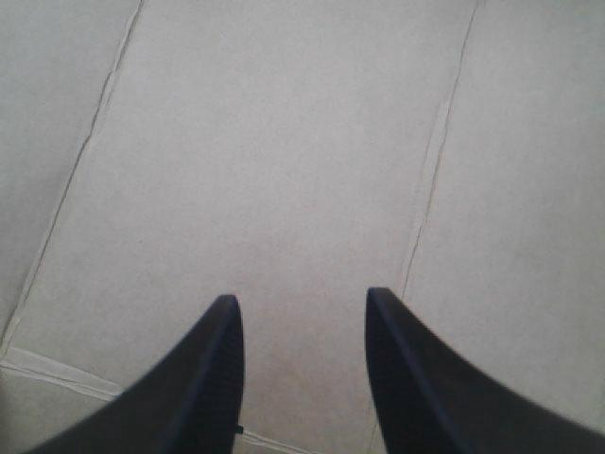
| estimated depth of the spot at pixel (527, 109) | 0.260 m. |
| the spot at pixel (521, 304) distance to camera | 0.239 m. |
| the spot at pixel (541, 182) depth value | 0.252 m. |
| depth of the spot at pixel (282, 232) | 0.242 m. |
| lens-to-spot at pixel (532, 238) distance | 0.246 m. |
